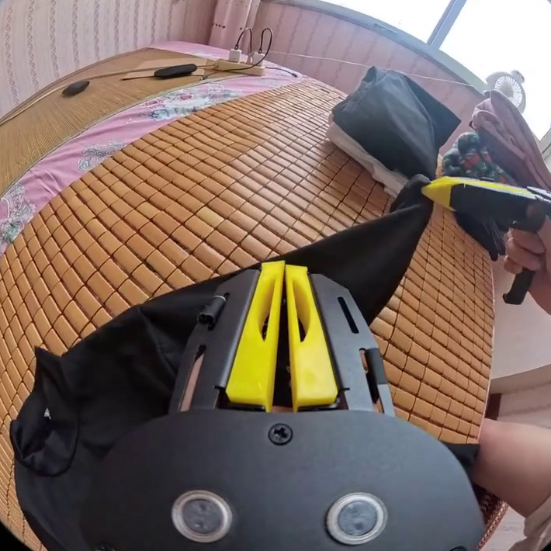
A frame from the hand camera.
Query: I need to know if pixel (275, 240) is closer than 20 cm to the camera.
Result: no
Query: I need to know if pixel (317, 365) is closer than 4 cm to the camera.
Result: no
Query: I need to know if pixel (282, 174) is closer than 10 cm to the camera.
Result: no
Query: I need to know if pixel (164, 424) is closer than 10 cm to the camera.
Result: yes
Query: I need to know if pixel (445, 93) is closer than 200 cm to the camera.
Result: yes
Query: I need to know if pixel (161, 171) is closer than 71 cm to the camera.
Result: yes
